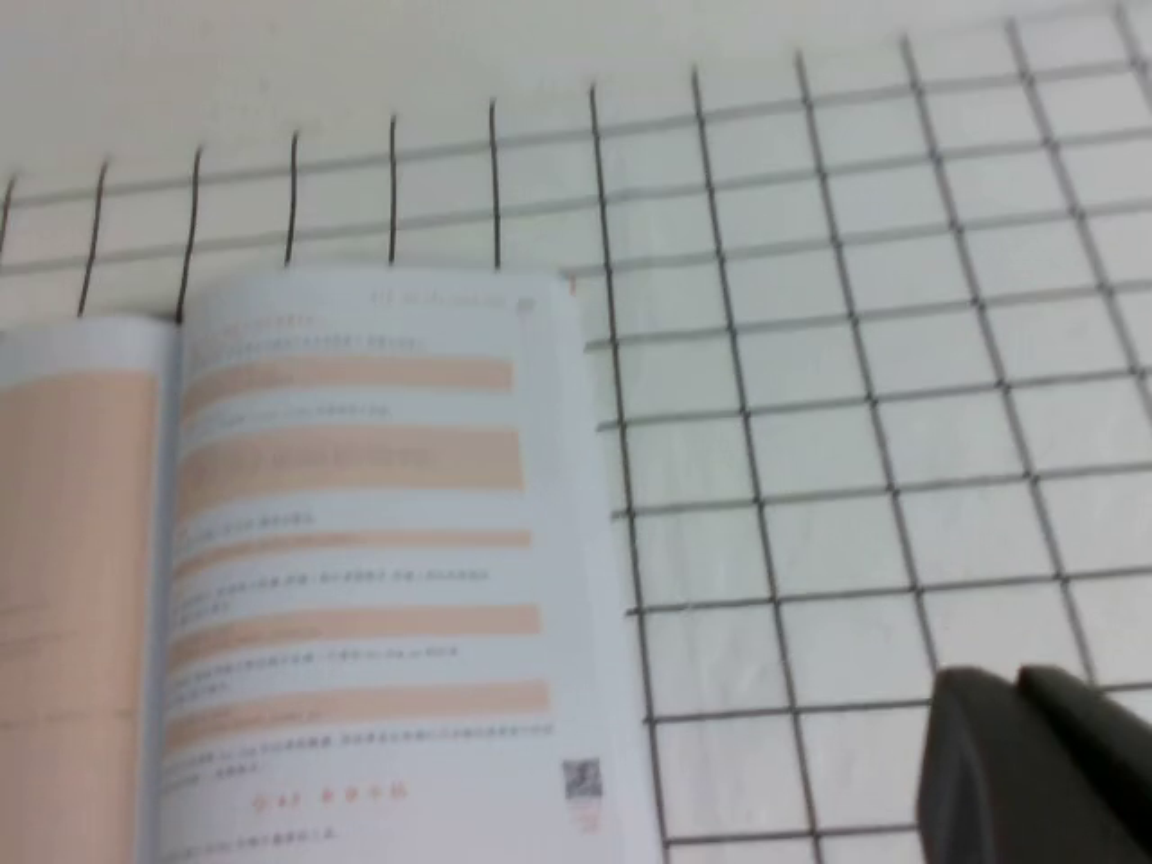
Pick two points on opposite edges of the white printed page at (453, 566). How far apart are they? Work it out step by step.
Real size ≈ 16.7 cm
Edges: (173, 566), (611, 566)
Size in the image = 611 − 173 = 438 px
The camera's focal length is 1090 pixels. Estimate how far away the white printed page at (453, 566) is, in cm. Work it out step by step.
Depth = focal length × real size ÷ size in the image = 1090 × 16.7 ÷ 438 = 41.6 cm
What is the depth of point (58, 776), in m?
0.39
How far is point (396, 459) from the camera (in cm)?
42.8
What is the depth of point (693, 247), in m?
0.47
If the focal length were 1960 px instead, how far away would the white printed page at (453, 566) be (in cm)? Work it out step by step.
Depth = focal length × real size ÷ size in the image = 1960 × 16.7 ÷ 438 = 74.7 cm
